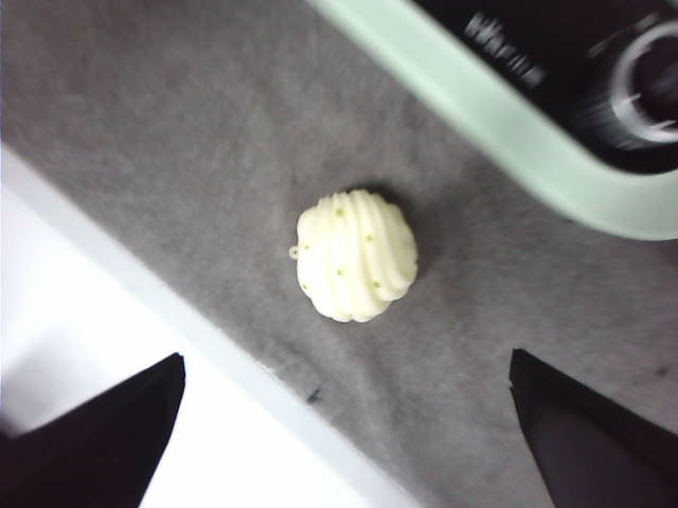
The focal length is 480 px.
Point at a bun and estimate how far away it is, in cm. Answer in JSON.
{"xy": [357, 255], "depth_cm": 19.7}
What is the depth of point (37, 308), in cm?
25.2
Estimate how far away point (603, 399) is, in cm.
9.4
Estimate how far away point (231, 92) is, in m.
0.22
